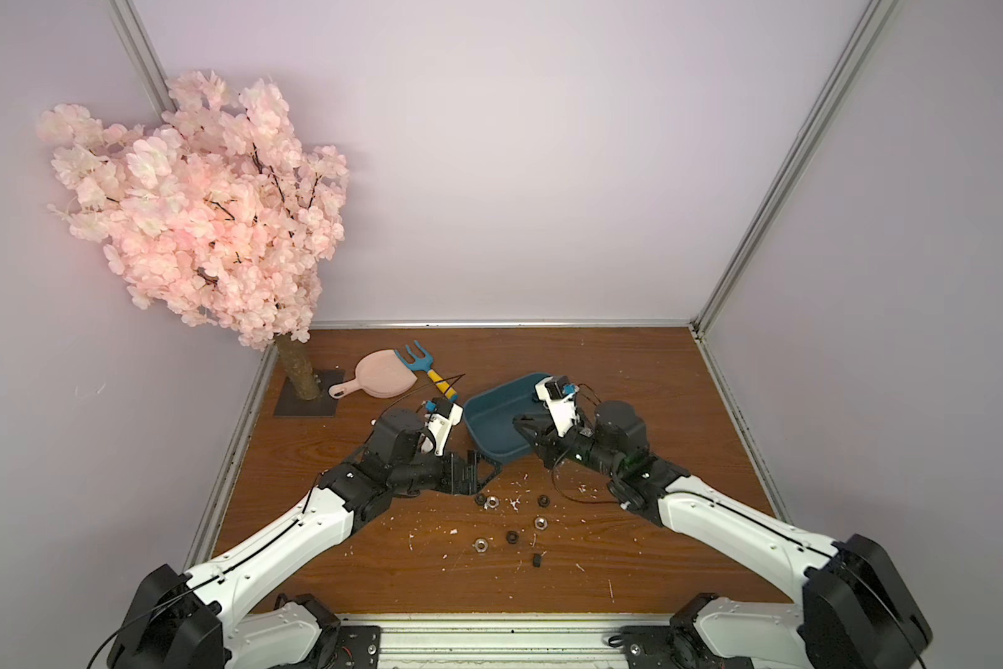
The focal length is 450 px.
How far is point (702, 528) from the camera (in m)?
0.54
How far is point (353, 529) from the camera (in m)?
0.58
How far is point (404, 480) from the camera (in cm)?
65.7
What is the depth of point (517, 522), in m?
0.89
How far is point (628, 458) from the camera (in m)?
0.62
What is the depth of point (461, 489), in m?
0.69
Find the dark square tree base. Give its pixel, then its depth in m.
(325, 404), 1.073 m
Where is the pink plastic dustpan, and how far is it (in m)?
(380, 374), 1.135 m
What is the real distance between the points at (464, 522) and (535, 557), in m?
0.15
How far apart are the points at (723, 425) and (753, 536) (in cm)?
63.8
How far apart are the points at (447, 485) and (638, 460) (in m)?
0.28
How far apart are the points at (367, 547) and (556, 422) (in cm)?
44.6
